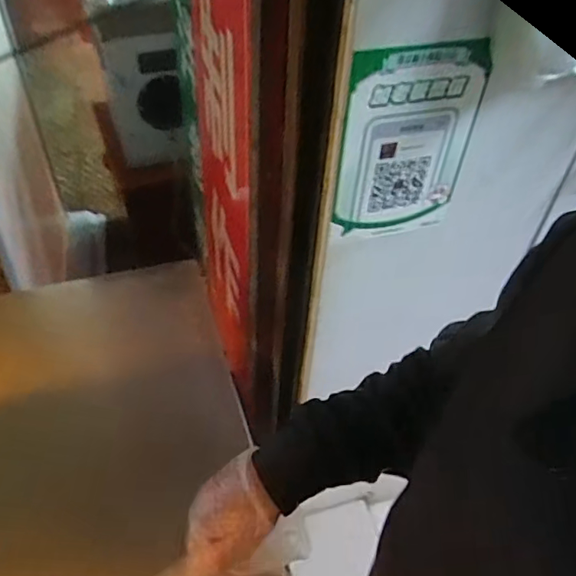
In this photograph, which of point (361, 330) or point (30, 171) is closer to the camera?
point (361, 330)

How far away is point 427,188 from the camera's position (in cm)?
65.5

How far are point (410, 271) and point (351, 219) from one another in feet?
0.44

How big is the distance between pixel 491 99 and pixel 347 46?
0.18m

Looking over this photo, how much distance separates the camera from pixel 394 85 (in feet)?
1.77

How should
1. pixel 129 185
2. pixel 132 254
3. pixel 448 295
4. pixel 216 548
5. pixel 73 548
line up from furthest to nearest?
pixel 132 254, pixel 129 185, pixel 448 295, pixel 73 548, pixel 216 548

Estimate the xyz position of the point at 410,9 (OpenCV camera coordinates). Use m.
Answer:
(0.118, -0.267, 0.515)

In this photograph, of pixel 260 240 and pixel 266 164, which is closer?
pixel 266 164

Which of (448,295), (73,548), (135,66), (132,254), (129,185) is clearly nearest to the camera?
(73,548)

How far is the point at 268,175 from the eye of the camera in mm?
644

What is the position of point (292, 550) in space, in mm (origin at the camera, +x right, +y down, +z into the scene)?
(4, 215, 440)

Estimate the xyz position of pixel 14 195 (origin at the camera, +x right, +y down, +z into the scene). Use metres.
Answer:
(-0.599, -0.202, 1.176)

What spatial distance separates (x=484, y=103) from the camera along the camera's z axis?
0.59 m

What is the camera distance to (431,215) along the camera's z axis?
690mm

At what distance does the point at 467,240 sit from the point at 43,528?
2.008ft

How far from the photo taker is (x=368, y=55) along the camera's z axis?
0.51 meters

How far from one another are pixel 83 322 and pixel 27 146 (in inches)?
41.76

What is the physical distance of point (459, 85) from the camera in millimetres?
564

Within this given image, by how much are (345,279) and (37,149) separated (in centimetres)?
131.3

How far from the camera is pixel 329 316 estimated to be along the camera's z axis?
74.2 cm

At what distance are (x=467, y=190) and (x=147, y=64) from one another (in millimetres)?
978

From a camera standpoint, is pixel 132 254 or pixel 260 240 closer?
pixel 260 240

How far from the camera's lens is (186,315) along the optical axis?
29.31 inches
